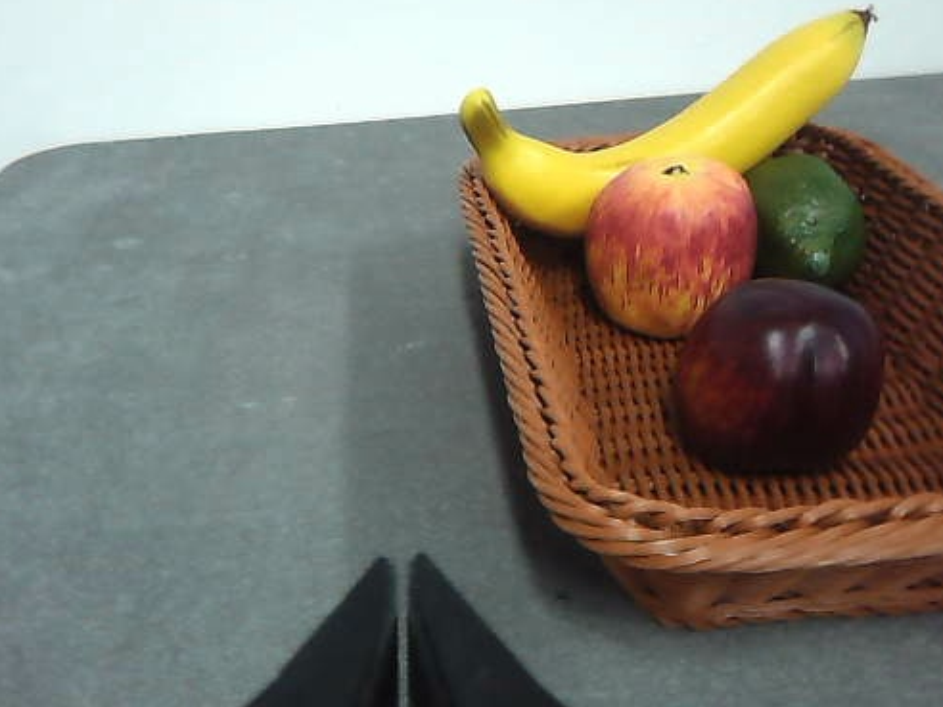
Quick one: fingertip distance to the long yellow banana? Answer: 34.3 cm
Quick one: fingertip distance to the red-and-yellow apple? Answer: 25.2 cm
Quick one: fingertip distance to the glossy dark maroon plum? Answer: 18.0 cm
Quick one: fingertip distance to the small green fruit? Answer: 30.5 cm
